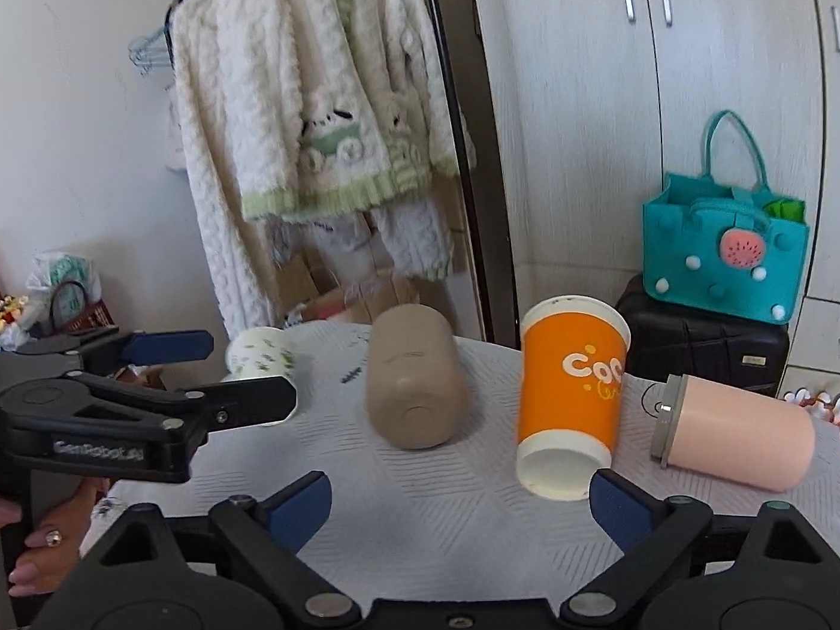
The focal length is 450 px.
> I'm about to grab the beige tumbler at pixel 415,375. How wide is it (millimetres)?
69 millimetres.
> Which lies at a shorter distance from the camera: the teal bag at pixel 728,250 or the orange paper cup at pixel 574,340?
The orange paper cup.
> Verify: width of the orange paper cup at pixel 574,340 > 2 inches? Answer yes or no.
Yes.
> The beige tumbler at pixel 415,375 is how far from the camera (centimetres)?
30.2 centimetres.
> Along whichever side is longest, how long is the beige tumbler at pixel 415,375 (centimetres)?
11.8 centimetres.
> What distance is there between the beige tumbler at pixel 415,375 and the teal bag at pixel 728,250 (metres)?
0.585 metres.
